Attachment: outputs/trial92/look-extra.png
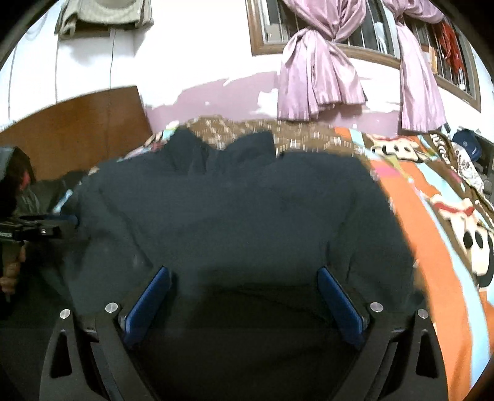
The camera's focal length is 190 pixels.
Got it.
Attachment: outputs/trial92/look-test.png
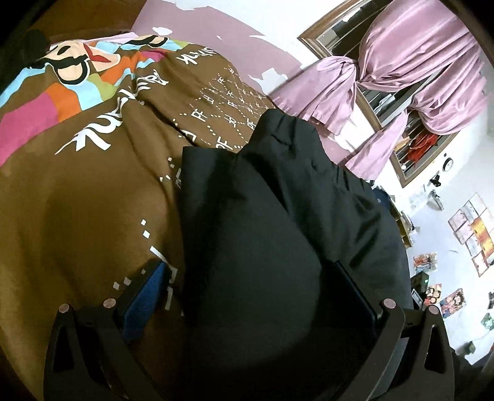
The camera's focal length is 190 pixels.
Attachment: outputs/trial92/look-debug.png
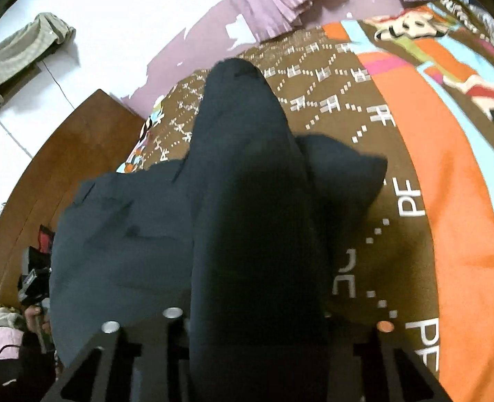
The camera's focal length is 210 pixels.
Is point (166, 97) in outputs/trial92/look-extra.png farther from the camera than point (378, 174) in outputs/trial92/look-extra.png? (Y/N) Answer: Y
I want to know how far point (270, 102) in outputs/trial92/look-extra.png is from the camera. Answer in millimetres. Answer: 957 mm
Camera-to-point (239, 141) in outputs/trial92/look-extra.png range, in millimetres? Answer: 337 mm
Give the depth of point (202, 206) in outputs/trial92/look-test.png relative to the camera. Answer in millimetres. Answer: 134 mm
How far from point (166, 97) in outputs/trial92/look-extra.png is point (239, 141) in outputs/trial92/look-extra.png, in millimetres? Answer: 1167 mm
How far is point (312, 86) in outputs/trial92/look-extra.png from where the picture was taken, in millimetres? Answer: 746 mm
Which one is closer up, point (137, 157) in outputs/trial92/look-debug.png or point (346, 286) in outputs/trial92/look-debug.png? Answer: point (346, 286) in outputs/trial92/look-debug.png
